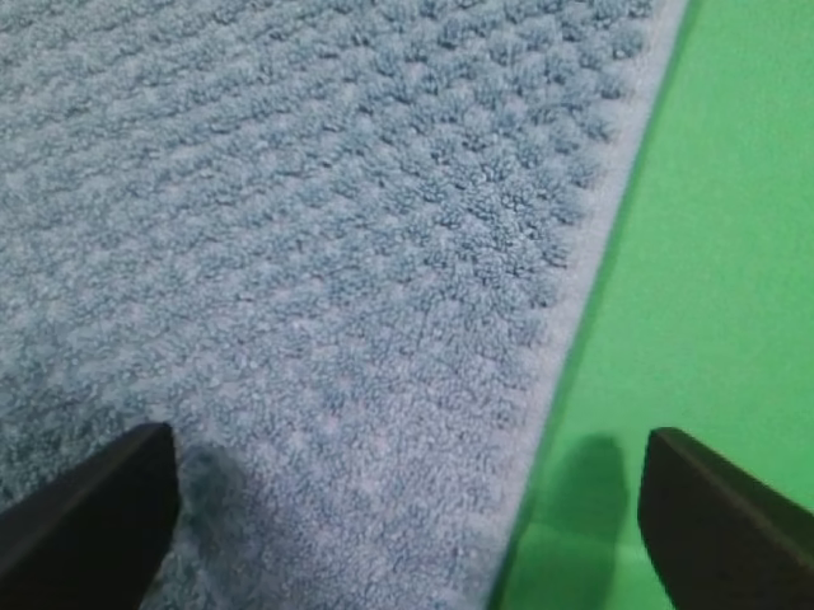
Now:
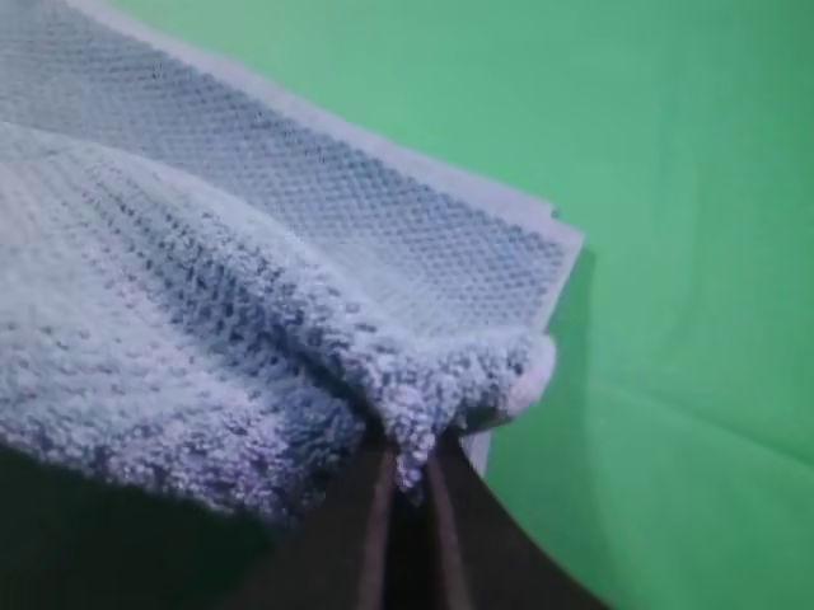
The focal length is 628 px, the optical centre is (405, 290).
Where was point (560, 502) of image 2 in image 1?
out of view
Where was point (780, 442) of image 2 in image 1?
out of view
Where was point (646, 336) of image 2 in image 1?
out of view
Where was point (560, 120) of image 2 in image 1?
out of view
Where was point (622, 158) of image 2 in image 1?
out of view
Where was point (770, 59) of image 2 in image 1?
out of view
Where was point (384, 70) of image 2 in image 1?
out of view
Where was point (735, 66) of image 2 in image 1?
out of view
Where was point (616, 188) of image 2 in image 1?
out of view
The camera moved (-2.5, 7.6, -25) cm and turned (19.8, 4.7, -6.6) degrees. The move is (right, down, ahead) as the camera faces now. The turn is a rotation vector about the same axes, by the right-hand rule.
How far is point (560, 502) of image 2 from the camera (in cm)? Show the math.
In image 1: out of view, so can't triangulate
Depth by eye ≈ 33.9 cm
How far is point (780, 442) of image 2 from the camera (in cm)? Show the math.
In image 1: out of view, so can't triangulate
Depth by eye ≈ 35.6 cm
